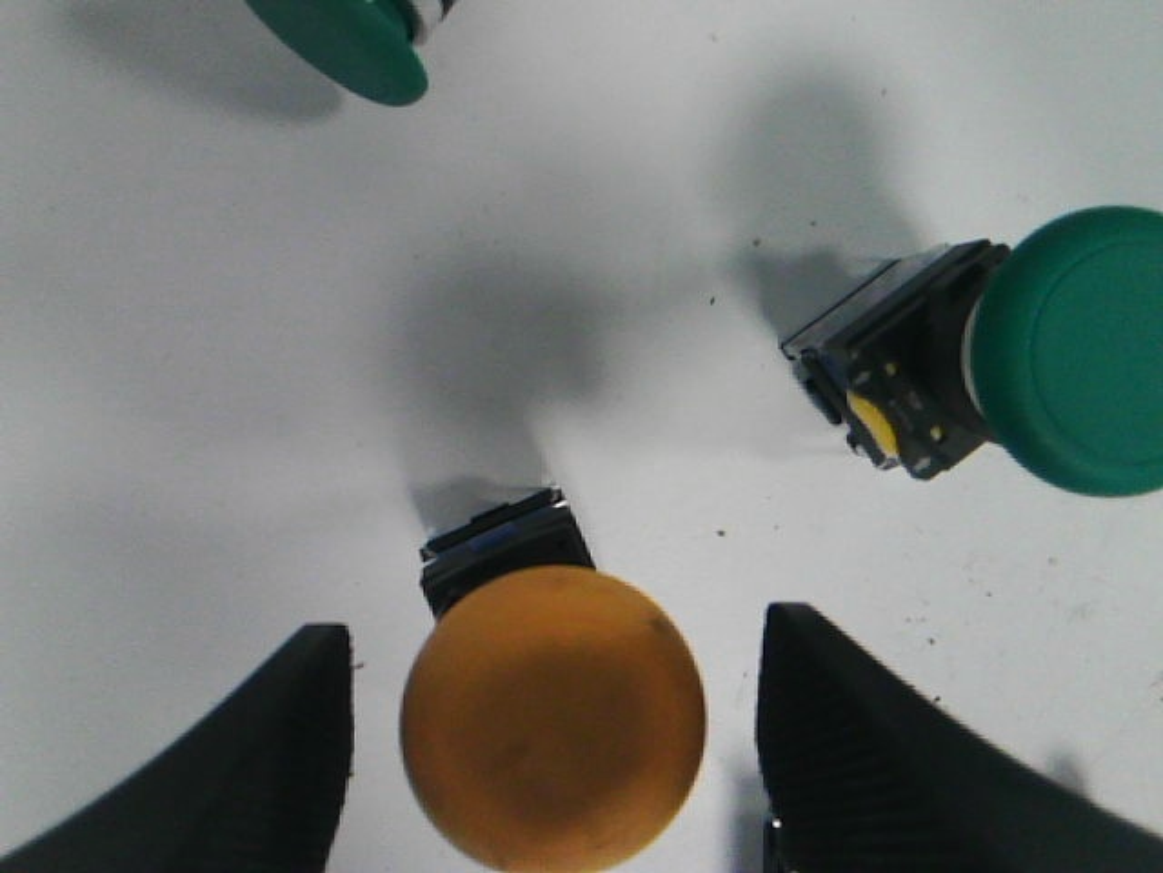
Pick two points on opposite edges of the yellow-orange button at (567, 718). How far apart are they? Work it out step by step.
Physical size ≈ 3.8 cm
Edge pixels: (400, 718), (705, 718)
Size in the image = 705 - 400 = 305 px
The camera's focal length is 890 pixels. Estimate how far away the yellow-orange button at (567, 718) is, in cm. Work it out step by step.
Depth = focal length * physical size / size in the image = 890 * 3.8 / 305 = 11.1 cm
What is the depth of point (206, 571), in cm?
18.4
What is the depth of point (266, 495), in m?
0.184
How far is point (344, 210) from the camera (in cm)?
18.3
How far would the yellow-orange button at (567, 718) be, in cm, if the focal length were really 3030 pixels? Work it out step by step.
Depth = focal length * physical size / size in the image = 3030 * 3.8 / 305 = 37.8 cm
